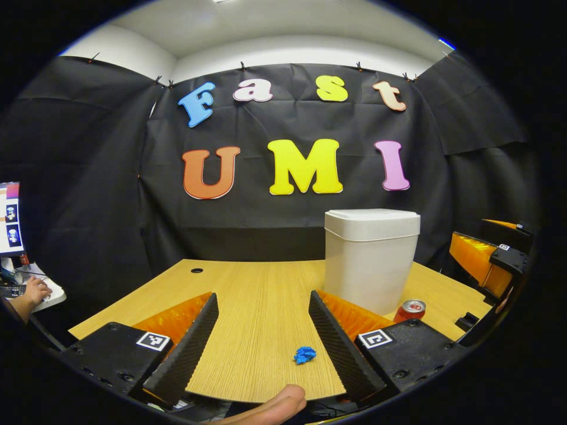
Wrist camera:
farther of the garbage bin @ x=370, y=260 and the crumpled paper @ x=304, y=355 ... garbage bin
the wooden desktop @ x=256, y=295 camera depth (inches) ... 19.3
the point at x=318, y=248 range from camera (inches) ... 31.8
real distance the crumpled paper @ x=304, y=355 to the garbage bin @ x=370, y=260 (inches) ... 9.1
relative depth the point at x=318, y=96 wrt the point at x=398, y=263 (inches) ... 19.7
